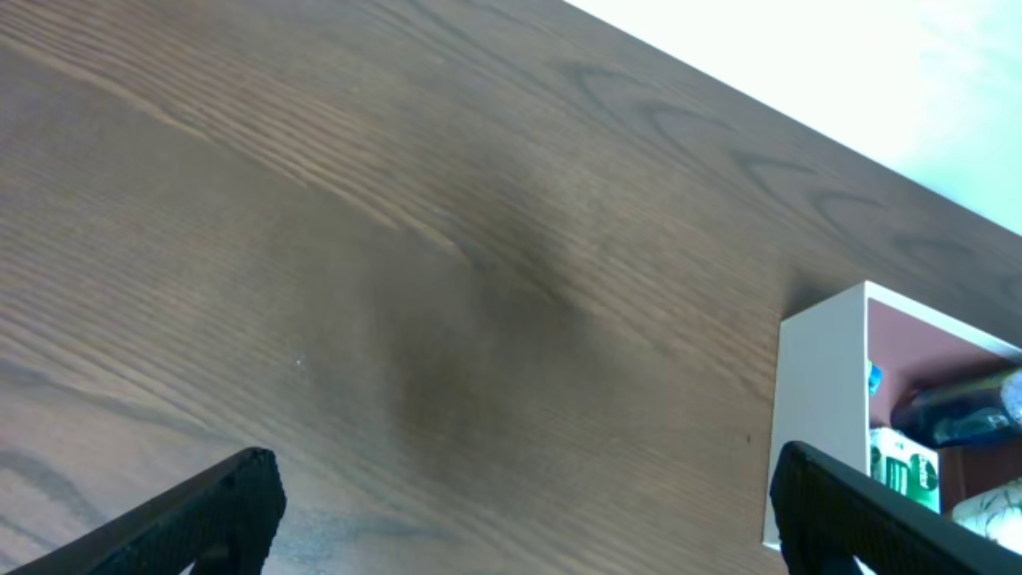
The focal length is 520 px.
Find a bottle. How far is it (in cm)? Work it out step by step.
Location: (966, 412)
Edges: (953, 383), (967, 442)
Size in pixels = √((967 − 953)² + (442 − 383)²) = 61 px
Actual size ≈ 4.6 cm
Depth = focal length × actual size ÷ size in pixels = 520 × 4.6 ÷ 61 = 39.2 cm
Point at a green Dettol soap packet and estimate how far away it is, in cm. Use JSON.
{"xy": [903, 462], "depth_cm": 39.7}
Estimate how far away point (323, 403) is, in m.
0.34
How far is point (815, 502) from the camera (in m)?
0.08
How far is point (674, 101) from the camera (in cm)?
54.4
